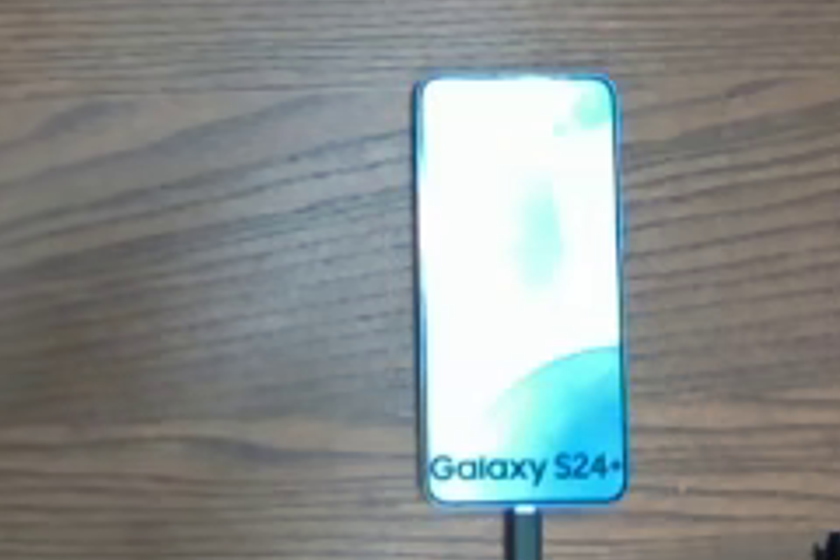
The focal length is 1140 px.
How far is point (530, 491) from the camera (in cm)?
40.7
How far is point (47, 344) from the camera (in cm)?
41.5
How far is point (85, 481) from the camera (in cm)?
41.1
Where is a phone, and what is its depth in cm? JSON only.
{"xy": [519, 134], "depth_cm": 41.9}
